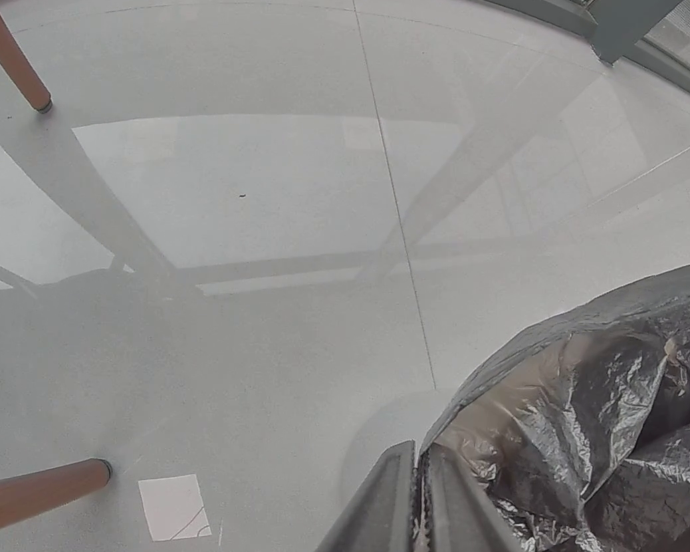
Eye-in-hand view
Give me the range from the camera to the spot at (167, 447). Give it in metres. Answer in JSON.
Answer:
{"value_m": 0.291}
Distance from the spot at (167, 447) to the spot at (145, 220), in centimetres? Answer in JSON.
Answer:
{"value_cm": 22.2}
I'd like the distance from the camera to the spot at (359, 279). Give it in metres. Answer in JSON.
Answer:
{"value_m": 0.368}
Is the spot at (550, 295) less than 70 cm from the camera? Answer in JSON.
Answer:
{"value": true}
